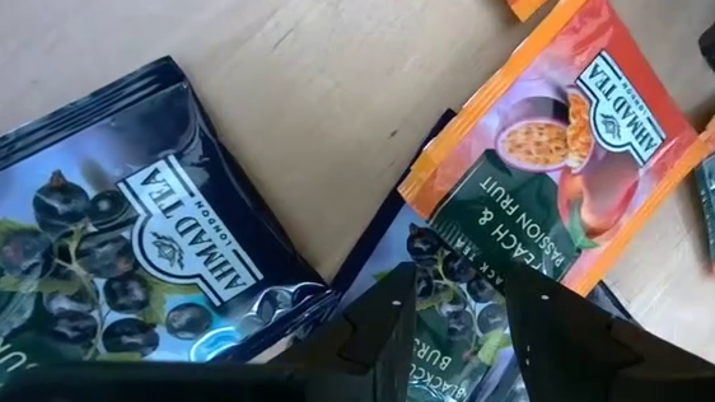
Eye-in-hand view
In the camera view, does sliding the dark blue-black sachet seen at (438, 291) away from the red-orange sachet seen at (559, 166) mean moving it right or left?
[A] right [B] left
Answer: B
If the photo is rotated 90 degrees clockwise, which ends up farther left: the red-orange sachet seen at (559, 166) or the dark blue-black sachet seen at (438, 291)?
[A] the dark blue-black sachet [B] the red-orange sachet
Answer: A
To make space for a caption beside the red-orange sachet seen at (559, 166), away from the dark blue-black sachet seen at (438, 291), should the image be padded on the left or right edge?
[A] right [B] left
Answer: A
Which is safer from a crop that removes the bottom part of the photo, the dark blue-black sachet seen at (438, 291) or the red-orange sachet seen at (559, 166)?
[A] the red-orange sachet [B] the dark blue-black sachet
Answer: A
